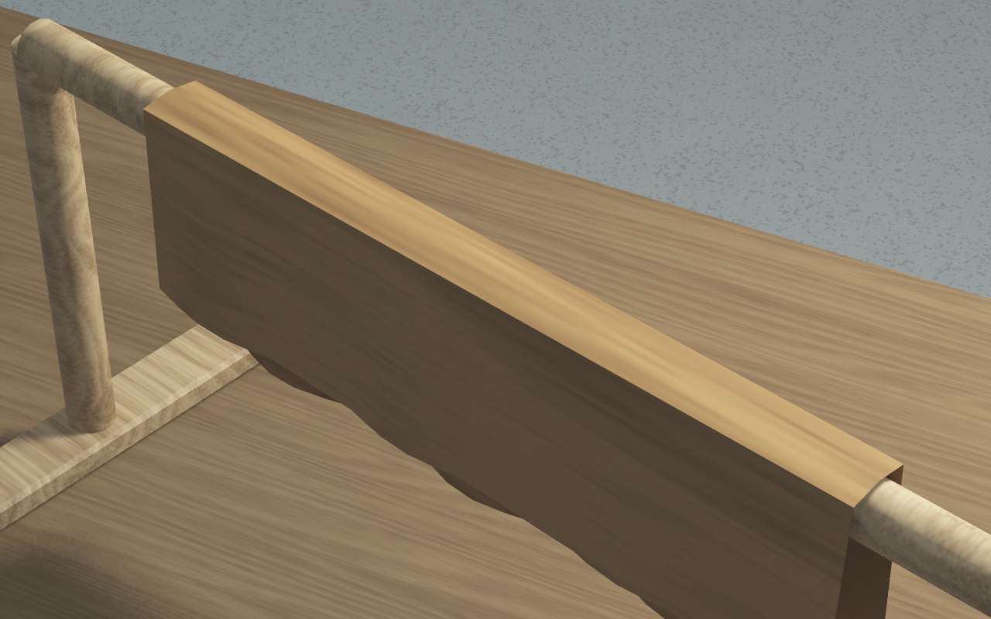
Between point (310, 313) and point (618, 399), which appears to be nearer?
point (618, 399)

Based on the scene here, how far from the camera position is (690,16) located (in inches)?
107.58

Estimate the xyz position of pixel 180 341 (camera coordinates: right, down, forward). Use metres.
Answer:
(-0.130, 0.013, 0.989)

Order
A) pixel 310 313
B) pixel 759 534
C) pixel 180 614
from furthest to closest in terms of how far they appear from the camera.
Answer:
pixel 180 614 > pixel 310 313 > pixel 759 534

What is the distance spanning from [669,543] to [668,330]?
0.32 metres

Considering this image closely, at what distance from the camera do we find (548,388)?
70.9 cm

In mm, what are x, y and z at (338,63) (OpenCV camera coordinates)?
(-174, -274, 2658)

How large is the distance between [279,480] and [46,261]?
127mm

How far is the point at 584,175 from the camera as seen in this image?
8.159 feet

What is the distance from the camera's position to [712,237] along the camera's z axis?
106.5cm

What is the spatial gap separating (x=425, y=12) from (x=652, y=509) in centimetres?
208.5

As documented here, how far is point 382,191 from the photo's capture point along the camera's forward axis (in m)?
0.76

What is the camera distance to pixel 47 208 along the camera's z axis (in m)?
0.88

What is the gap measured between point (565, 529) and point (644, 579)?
32mm

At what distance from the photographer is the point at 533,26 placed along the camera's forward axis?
2.72m

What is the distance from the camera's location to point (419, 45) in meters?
2.69

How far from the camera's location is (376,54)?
2.67m

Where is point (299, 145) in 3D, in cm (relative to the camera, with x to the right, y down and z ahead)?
(-6.4, -5.3, 77.6)

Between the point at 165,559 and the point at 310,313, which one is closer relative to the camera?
the point at 310,313

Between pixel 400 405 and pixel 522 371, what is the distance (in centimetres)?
6.3

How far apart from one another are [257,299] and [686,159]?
174.3cm

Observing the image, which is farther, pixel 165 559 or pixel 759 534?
pixel 165 559

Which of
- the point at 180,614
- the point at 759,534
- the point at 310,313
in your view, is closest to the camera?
the point at 759,534
